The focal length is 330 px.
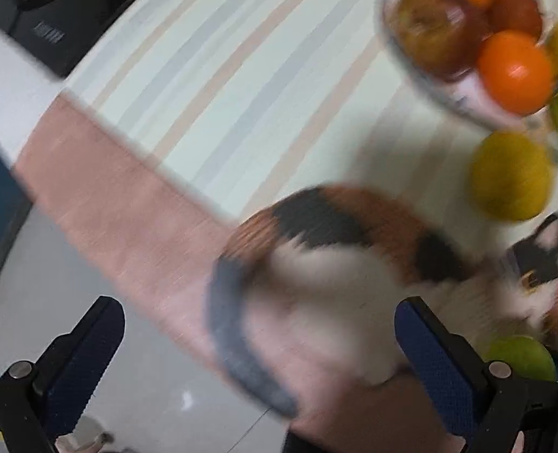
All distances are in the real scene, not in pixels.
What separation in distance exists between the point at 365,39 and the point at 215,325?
9.33 inches

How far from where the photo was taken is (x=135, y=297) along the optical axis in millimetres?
216

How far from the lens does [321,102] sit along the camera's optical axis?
22.1 cm

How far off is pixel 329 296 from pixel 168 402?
3.350 ft

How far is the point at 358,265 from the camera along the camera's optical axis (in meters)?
0.206

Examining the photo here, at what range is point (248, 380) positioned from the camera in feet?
0.663

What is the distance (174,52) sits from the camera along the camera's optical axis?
0.238 meters

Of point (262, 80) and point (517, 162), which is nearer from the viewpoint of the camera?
point (517, 162)

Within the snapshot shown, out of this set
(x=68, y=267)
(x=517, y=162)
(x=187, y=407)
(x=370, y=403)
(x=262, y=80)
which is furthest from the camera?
(x=68, y=267)

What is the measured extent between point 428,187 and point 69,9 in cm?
40.4

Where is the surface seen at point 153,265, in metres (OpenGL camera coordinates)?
(-0.086, -0.028, -0.218)

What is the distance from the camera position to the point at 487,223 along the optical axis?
20.0cm

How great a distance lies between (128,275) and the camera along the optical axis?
218 mm

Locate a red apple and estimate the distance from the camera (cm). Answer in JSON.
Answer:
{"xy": [437, 29], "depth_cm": 16.0}

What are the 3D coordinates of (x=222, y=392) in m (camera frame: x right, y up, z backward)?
(-0.172, -0.530, -0.958)

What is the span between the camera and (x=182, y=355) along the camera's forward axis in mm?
984

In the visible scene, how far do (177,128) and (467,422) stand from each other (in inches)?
9.39

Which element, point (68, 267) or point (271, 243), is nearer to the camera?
point (271, 243)
